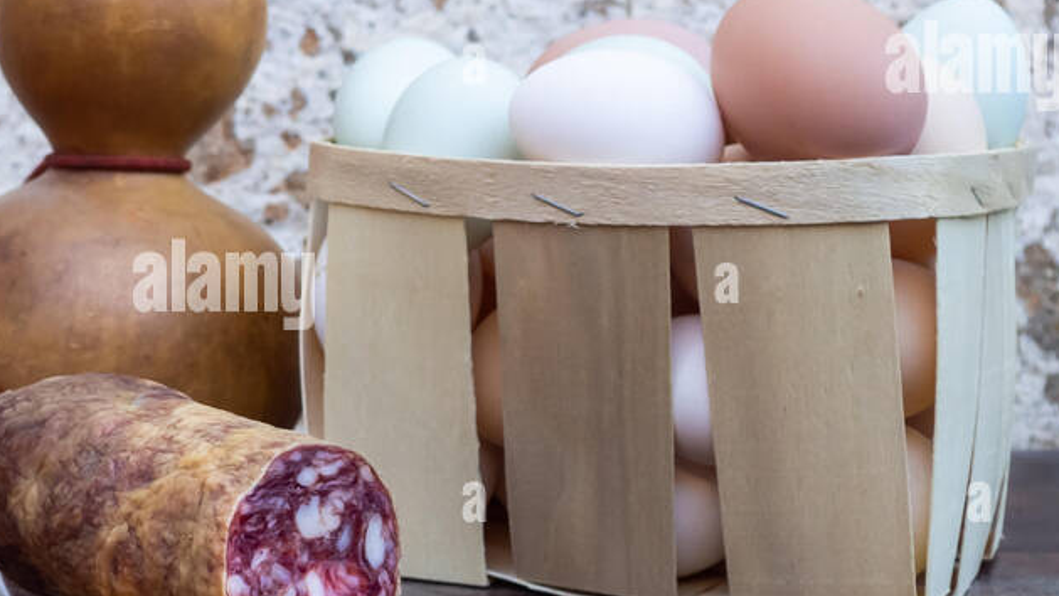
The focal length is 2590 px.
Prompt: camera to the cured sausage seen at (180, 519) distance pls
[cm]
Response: 59.0 centimeters

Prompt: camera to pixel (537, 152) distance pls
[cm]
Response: 72.2 centimeters

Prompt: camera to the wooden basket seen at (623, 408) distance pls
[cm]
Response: 70.7 centimeters

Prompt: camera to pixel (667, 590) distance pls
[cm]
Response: 71.9 centimeters

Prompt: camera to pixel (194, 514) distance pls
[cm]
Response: 58.8 centimeters

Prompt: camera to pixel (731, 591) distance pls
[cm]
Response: 71.5 centimeters

